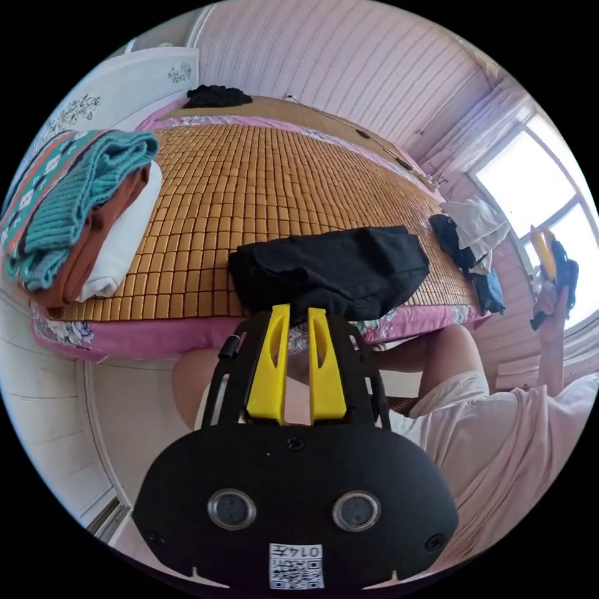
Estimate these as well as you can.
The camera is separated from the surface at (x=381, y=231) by 526 mm.
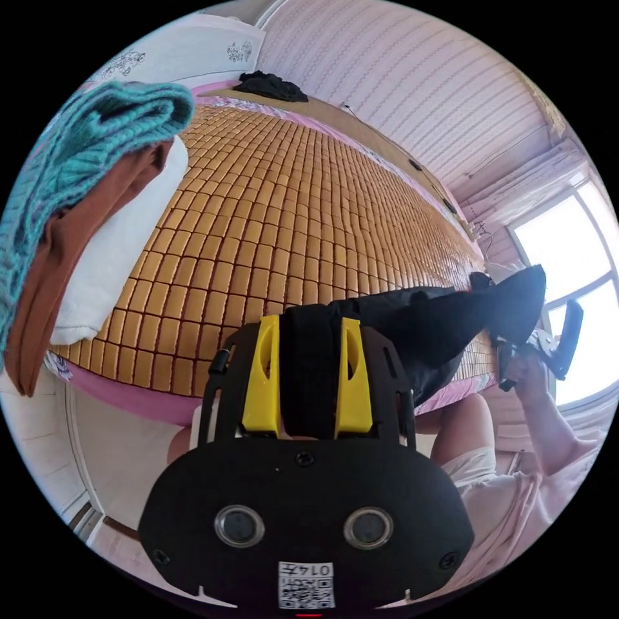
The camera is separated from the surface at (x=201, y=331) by 221 mm.
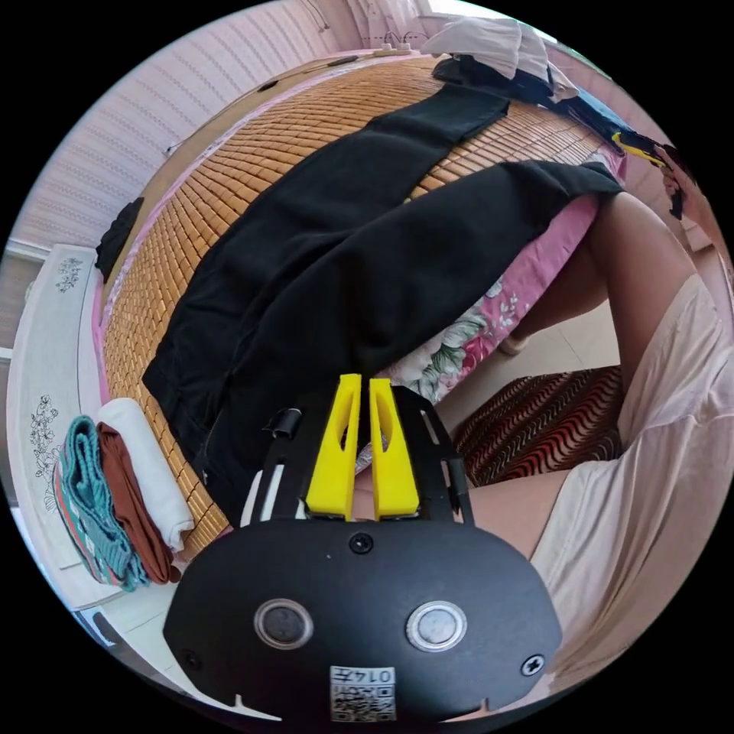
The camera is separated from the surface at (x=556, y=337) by 755 mm.
